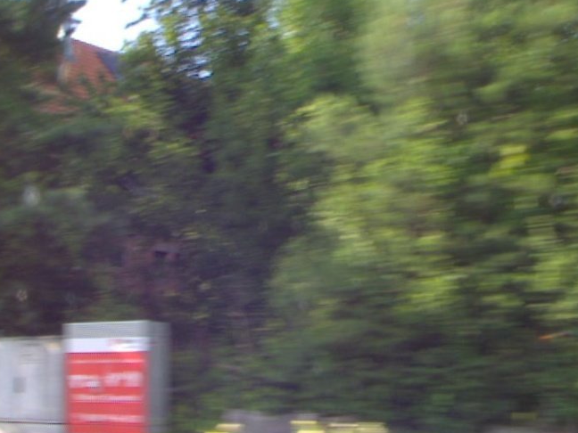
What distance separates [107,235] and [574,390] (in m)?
7.00

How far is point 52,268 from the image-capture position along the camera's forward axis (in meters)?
12.6

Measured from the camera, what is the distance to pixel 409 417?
30.8ft

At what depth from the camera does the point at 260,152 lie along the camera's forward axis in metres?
13.7

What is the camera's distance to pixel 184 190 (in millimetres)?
14473

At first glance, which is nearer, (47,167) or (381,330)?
(381,330)

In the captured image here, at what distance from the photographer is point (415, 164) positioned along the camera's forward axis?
958cm

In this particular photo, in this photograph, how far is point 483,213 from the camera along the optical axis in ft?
31.3

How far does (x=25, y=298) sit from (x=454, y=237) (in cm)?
697

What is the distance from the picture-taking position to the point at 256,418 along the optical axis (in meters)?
9.75

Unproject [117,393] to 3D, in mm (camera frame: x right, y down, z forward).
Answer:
(-2132, 2105, 10596)

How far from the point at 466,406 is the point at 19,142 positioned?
27.2ft

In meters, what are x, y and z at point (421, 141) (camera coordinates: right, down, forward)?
(1.42, -0.76, 9.82)

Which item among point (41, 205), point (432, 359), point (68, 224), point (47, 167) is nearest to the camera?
point (432, 359)

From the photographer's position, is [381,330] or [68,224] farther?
[68,224]

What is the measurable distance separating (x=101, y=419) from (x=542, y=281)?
18.0ft

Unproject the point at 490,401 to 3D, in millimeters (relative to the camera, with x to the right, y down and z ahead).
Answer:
(2095, 1868, 9170)

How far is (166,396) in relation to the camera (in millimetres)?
11066

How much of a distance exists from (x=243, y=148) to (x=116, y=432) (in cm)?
541

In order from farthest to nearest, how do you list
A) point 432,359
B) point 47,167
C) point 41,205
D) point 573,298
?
point 47,167 → point 41,205 → point 432,359 → point 573,298

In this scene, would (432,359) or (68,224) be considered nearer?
(432,359)

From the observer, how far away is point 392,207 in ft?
31.3

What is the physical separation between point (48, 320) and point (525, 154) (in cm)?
903
